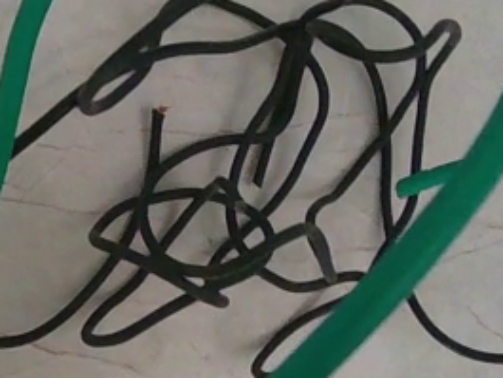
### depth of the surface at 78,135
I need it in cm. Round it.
The camera is 12 centimetres from the surface at 78,135.

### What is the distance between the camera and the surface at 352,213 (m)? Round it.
Somewhere near 0.14 metres.

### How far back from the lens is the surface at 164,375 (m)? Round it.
0.13 metres from the camera.

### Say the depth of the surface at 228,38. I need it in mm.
130 millimetres or so.

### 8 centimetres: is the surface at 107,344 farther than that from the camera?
yep

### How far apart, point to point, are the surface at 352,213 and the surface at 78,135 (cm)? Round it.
Just about 5 centimetres.

